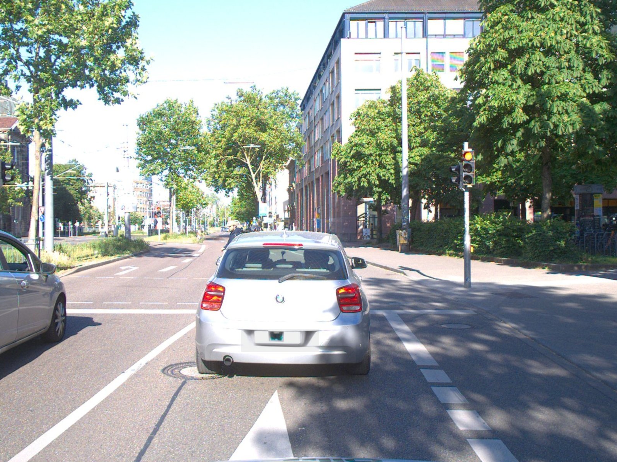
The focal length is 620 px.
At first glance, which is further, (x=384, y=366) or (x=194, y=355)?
(x=194, y=355)

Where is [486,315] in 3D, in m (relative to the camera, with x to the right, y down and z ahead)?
(3.11, 1.41, 10.94)

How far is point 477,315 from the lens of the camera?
11.0 metres

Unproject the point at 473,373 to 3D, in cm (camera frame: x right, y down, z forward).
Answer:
(171, 141, 649)

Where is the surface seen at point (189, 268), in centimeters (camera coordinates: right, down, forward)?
(-430, 129, 2249)

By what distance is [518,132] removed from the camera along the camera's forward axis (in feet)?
71.3

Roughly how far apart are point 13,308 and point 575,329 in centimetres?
742

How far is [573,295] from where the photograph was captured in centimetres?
1313

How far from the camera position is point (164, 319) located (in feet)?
32.3

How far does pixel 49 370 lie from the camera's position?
637 cm

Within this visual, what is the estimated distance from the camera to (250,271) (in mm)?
5892

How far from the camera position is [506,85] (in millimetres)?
21568

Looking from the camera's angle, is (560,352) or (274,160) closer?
(560,352)

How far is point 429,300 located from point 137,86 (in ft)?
36.6

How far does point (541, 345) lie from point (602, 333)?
123cm

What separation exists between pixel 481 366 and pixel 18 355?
16.9 feet

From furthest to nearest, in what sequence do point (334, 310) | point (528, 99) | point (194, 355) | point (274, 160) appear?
point (274, 160) → point (528, 99) → point (194, 355) → point (334, 310)

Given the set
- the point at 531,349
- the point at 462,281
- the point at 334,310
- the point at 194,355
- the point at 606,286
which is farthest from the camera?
the point at 462,281

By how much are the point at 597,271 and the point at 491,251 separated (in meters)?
6.74

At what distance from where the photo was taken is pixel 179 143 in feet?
194

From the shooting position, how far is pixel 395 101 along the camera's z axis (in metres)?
37.8

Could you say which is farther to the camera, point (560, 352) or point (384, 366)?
point (560, 352)

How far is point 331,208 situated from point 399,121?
2955 cm
